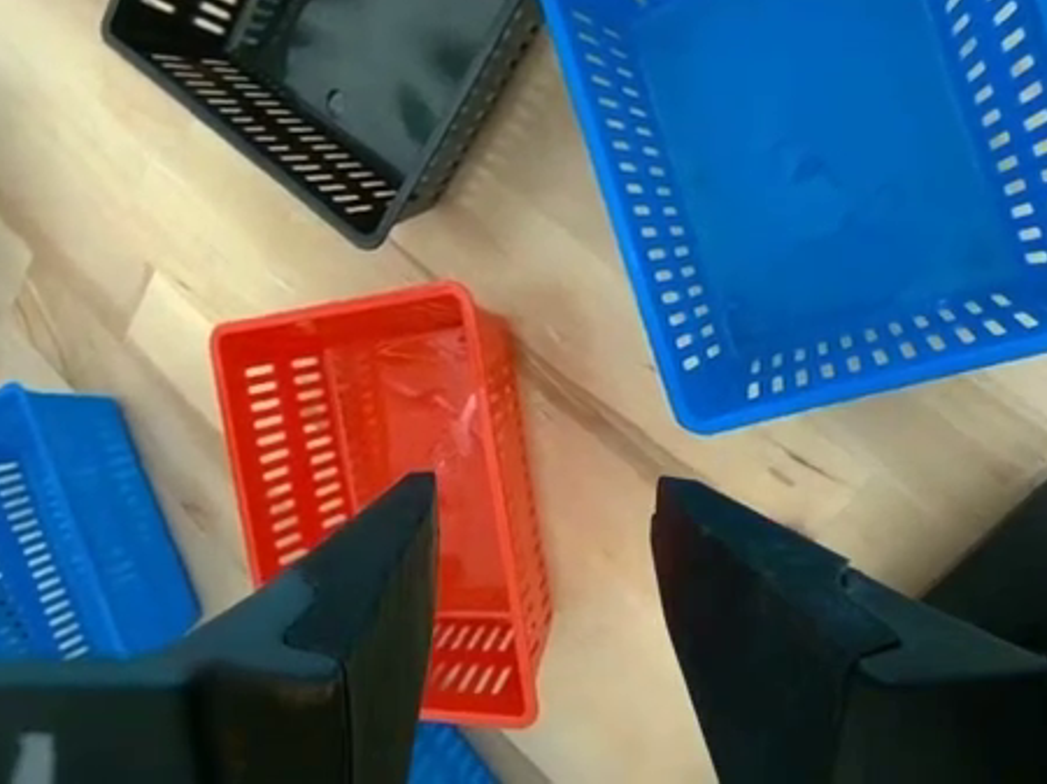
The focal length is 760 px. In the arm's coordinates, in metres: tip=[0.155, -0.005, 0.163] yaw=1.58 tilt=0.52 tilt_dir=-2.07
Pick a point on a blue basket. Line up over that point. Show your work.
Blue basket: pixel (831, 98)
Spot straight below the gripper: (722, 388)
Gap right in the picture: about 0.026 m
Gap up in the picture: about 0.093 m
Picture right, in the arm's axes = (cos(yaw), sin(yaw)) = (cos(1.58), sin(1.58)) = (-0.009, 1.000)
Picture up, in the arm's axes = (-sin(yaw), cos(yaw)) = (-1.000, -0.009)
Move = gap right * picture right + gap up * picture up = 0.026 * (-0.009, 1.000) + 0.093 * (-1.000, -0.009) = (-0.093, 0.025) m
New position = tip + move = (0.155, -0.005) + (-0.093, 0.025) = (0.062, 0.020) m
Distance to move = sqrt((-0.093)^2 + 0.025^2) = 0.096 m
Lined up to begin with (within 0.02 m)? 0.096 >= 0.02, so no
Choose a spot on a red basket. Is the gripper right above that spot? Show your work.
Red basket: pixel (366, 385)
Spot straight below the gripper: (722, 388)
Gap right in the picture: about -0.156 m
Gap up in the picture: about -0.013 m
Picture right, in the arm's axes = (cos(yaw), sin(yaw)) = (cos(1.58), sin(1.58)) = (-0.009, 1.000)
Picture up, in the arm's axes = (-sin(yaw), cos(yaw)) = (-1.000, -0.009)
Move = gap right * picture right + gap up * picture up = -0.156 * (-0.009, 1.000) + (-0.013) * (-1.000, -0.009) = (0.014, -0.156) m
New position = tip + move = (0.155, -0.005) + (0.014, -0.156) = (0.169, -0.161) m
Distance to move = sqrt(0.014^2 + (-0.156)^2) = 0.157 m
Lined up (within 0.02 m)? 0.157 >= 0.02, so no
